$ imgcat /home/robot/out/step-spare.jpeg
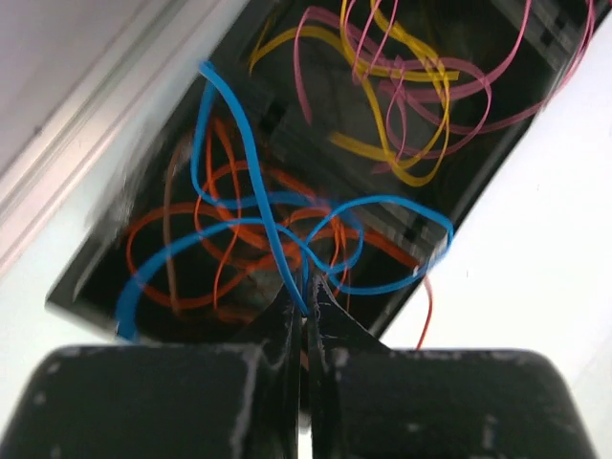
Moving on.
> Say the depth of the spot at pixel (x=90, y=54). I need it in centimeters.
23.6 centimeters.
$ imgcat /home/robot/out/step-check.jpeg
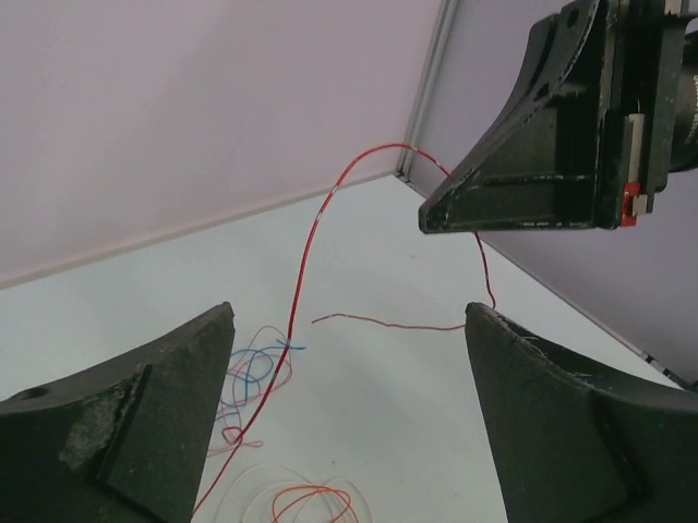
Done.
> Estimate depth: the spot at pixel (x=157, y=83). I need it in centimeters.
57.8 centimeters.
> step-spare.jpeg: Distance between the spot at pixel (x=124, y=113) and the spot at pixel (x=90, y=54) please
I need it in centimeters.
3.9 centimeters.
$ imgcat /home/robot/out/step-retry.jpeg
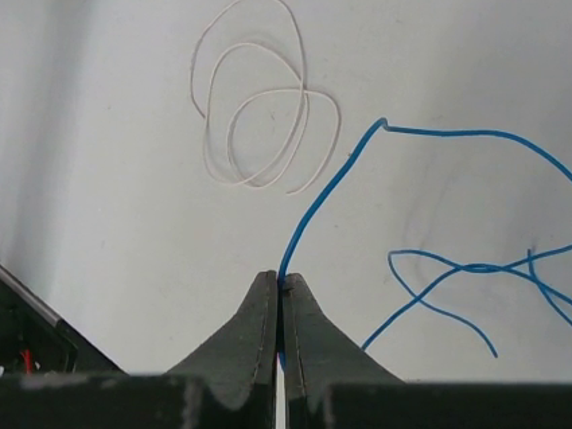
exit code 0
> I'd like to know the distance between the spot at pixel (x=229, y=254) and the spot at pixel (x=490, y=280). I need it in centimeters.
19.1 centimeters.
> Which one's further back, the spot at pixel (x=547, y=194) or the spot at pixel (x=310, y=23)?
The spot at pixel (x=310, y=23).
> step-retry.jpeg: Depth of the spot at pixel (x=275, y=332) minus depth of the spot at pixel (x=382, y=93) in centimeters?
-22.7 centimeters.
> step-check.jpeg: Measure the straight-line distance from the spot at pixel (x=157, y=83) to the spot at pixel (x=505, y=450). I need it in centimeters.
63.2 centimeters.
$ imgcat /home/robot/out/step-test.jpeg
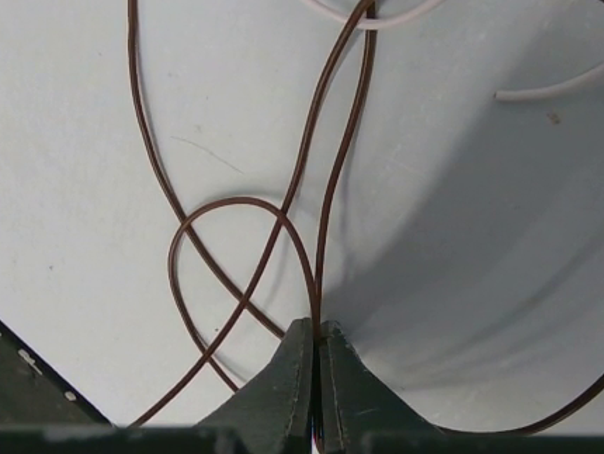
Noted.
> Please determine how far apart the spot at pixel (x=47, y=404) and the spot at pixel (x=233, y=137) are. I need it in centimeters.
18.4 centimeters.
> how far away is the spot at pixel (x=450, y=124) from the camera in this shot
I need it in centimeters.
11.4 centimeters.
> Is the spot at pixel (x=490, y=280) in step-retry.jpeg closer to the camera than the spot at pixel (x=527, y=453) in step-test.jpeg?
No.
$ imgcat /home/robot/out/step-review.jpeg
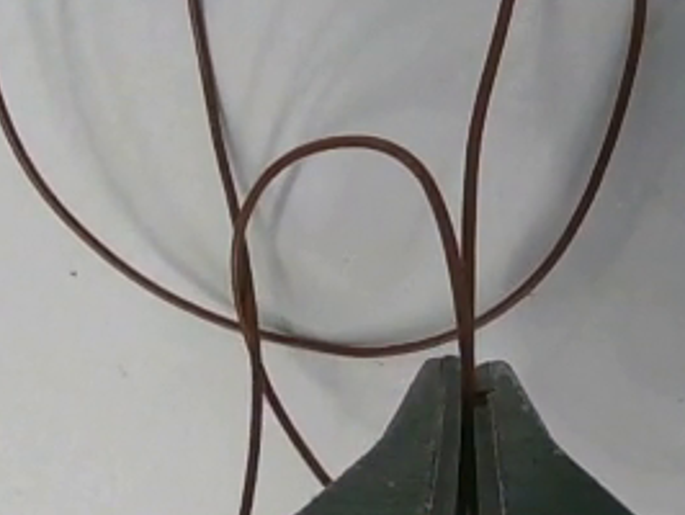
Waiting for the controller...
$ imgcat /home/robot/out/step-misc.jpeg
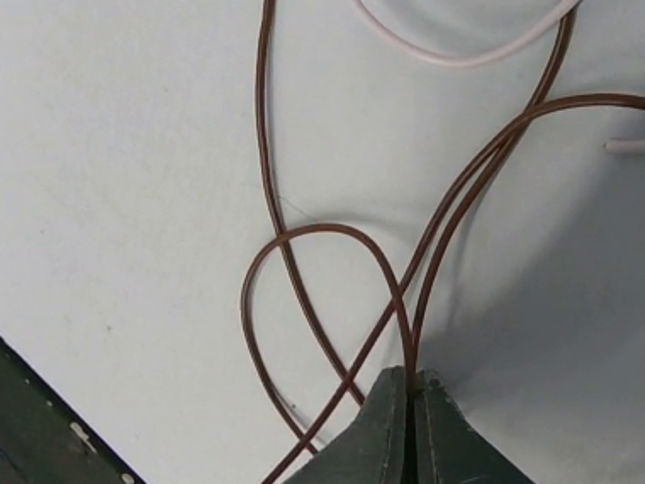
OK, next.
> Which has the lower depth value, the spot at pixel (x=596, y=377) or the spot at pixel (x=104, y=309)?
The spot at pixel (x=596, y=377).
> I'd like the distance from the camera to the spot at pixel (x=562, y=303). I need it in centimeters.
12.1 centimeters.
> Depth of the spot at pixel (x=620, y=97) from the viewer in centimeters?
10.3 centimeters.
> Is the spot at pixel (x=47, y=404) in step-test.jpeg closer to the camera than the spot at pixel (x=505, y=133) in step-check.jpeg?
No.
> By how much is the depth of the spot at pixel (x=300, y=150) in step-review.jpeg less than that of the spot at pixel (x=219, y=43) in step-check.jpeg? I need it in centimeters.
41.4 centimeters.
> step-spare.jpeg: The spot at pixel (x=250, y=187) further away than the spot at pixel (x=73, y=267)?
Yes.
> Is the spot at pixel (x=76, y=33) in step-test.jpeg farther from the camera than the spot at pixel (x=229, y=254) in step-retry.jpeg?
No.
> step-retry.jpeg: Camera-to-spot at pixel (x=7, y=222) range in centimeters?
59.2 centimeters.
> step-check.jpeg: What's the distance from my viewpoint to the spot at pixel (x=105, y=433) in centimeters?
7.4 centimeters.
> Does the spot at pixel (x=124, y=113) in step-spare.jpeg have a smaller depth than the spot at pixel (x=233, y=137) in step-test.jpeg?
No.
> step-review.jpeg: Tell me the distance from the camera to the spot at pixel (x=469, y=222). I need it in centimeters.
17.4 centimeters.
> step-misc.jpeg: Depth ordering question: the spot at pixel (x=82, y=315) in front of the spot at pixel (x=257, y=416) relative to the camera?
No.
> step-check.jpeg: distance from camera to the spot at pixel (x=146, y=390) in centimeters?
8.8 centimeters.
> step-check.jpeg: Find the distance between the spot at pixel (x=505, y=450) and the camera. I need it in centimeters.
11.3 centimeters.
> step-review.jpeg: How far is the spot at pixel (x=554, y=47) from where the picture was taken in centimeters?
16.0 centimeters.
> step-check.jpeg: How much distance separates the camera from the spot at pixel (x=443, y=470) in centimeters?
50.1 centimeters.
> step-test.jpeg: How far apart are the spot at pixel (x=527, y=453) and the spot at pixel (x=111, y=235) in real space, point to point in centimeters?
17.1 centimeters.
